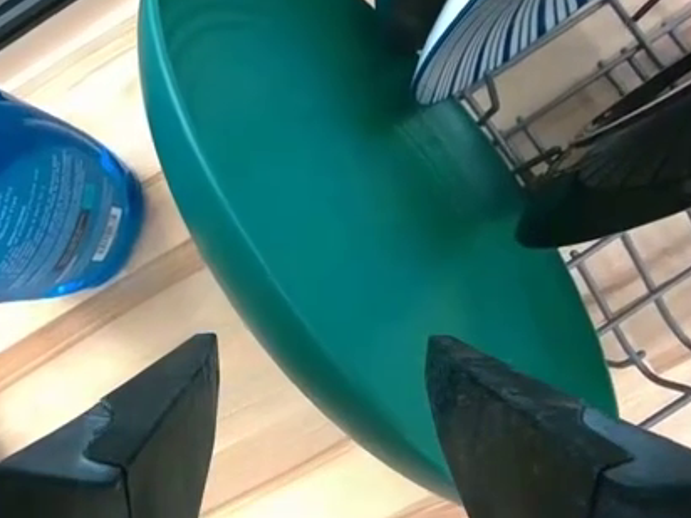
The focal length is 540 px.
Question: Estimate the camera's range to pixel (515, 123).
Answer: 0.352 m.

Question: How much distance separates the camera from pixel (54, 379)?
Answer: Roughly 0.349 m.

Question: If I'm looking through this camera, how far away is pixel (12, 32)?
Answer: 0.351 m.

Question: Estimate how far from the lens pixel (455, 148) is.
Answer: Estimated at 0.287 m.

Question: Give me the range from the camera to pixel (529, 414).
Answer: 0.075 m from the camera.

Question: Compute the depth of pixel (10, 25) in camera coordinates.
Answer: 0.345 m from the camera.

